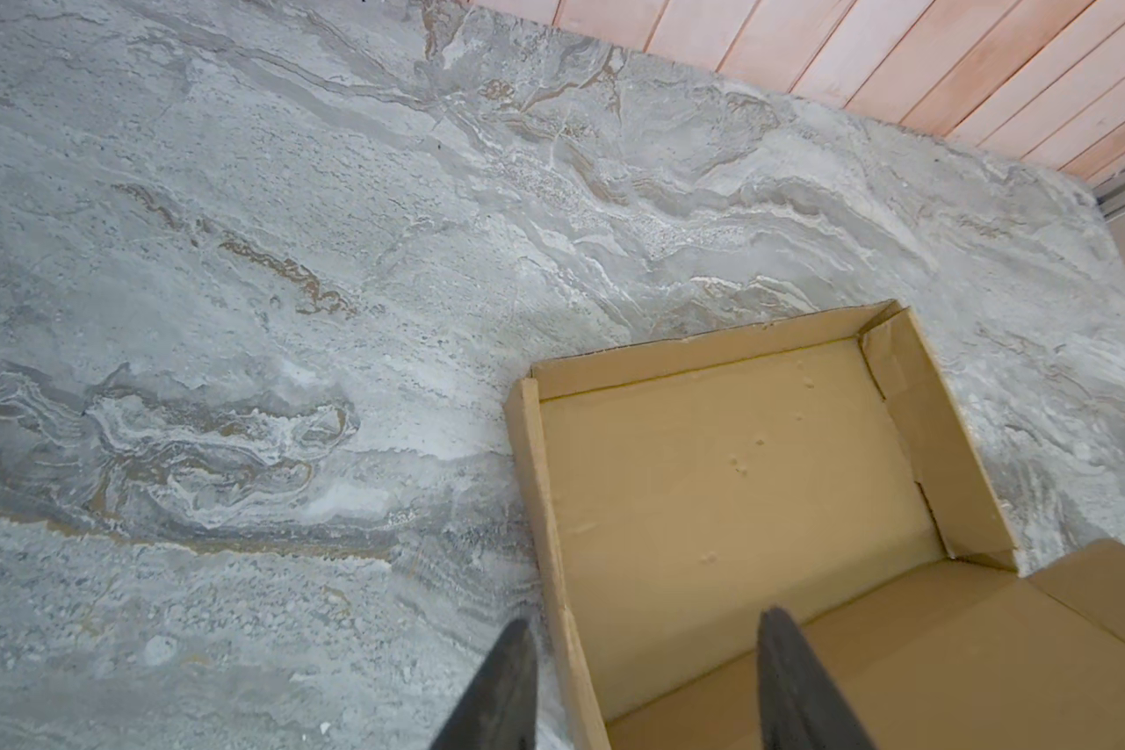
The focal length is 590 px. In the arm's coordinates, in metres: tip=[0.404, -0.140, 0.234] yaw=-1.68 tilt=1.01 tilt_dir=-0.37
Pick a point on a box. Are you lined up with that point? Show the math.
Box: pixel (753, 469)
Spot straight below the gripper: (455, 652)
Error right in the image ~ 0.169 m
Error up in the image ~ 0.092 m
Image right, in the arm's axes = (cos(yaw), sin(yaw)) = (cos(-1.68), sin(-1.68)) = (-0.109, -0.994)
Image up, in the arm's axes = (-sin(yaw), cos(yaw)) = (0.994, -0.109)
Move = error right * image right + error up * image up = 0.169 * (-0.109, -0.994) + 0.092 * (0.994, -0.109) = (0.073, -0.178) m
New position = tip + move = (0.404, -0.140) + (0.073, -0.178) = (0.477, -0.318) m
Length of the move = sqrt(0.073**2 + (-0.178)**2) = 0.192 m
Lined up (within 0.02 m)? 0.192 >= 0.02, so no
